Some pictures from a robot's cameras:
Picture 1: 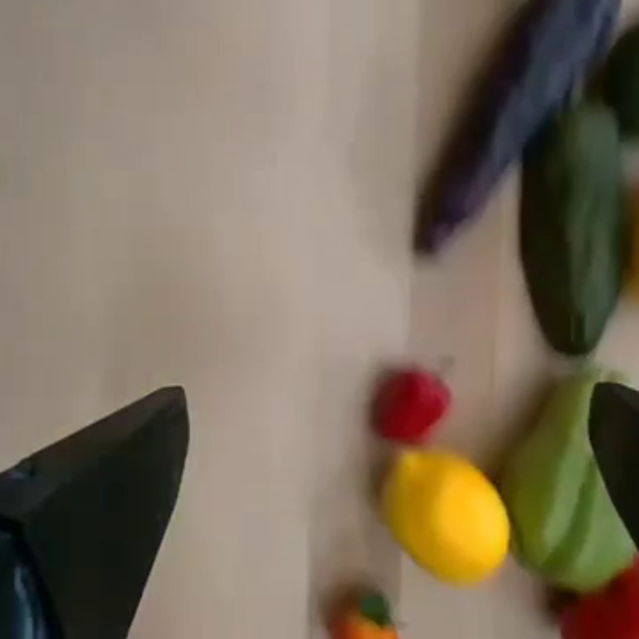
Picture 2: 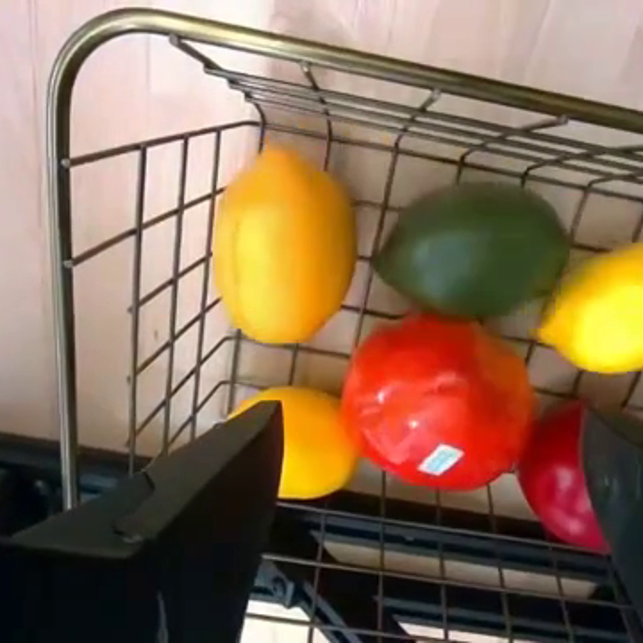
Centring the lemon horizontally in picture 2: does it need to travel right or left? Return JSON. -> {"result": "left"}
